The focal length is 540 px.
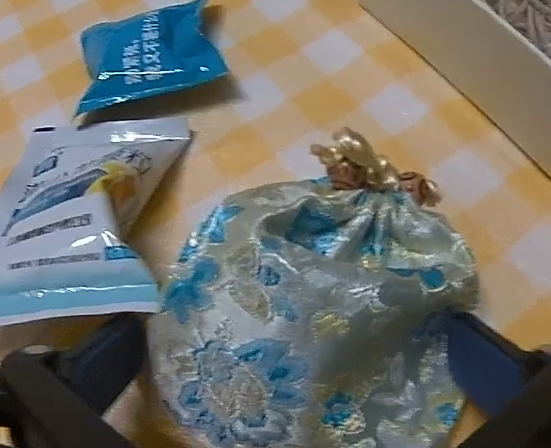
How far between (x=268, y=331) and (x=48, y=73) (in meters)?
0.171

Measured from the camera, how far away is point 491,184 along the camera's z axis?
0.183 meters

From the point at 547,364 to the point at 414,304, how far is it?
33 mm

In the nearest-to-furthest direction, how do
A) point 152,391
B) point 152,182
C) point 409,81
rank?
point 152,391, point 152,182, point 409,81

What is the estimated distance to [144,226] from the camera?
18.4 centimetres

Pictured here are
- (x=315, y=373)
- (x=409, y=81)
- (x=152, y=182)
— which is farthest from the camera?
(x=409, y=81)

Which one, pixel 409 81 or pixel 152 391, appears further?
pixel 409 81

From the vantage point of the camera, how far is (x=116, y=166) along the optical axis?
6.56 inches

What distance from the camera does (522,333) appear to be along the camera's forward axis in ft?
0.517

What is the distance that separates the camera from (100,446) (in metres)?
0.069

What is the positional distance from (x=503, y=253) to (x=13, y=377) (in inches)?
5.91

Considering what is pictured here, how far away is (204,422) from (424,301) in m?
0.058

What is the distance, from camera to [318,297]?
113 mm

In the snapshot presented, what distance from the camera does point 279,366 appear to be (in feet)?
0.372

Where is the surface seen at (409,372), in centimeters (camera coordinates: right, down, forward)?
(3.1, 3.5, 12.1)

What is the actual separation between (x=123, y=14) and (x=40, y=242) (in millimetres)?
138

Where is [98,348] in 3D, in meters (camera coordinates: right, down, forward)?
(-0.040, 0.028, 0.116)

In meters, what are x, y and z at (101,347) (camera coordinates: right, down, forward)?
(-0.040, 0.028, 0.117)

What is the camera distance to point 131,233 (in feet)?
0.599

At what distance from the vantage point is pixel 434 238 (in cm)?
12.7

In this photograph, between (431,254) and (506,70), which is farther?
(506,70)

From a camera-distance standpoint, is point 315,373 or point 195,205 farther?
point 195,205

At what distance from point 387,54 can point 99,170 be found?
0.125m
